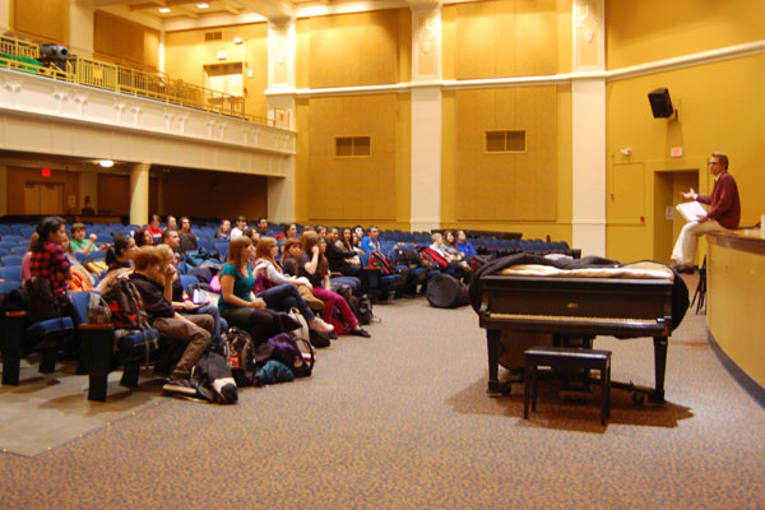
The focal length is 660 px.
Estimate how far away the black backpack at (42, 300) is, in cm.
489.1
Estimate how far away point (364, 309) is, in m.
7.89
